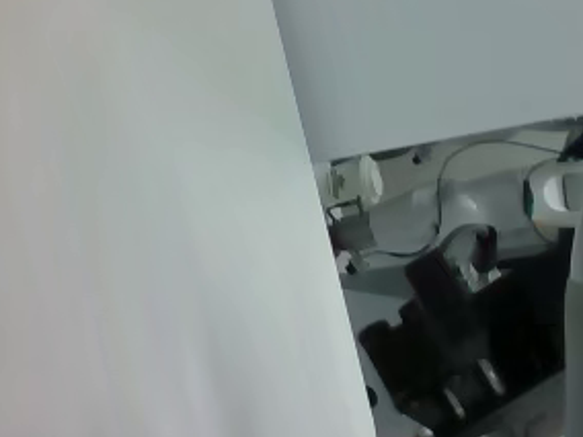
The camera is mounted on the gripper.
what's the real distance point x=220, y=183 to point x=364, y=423 227 mm
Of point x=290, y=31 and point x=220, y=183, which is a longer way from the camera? Point x=290, y=31
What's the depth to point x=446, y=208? 1869 mm
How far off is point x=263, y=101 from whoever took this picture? 726 mm
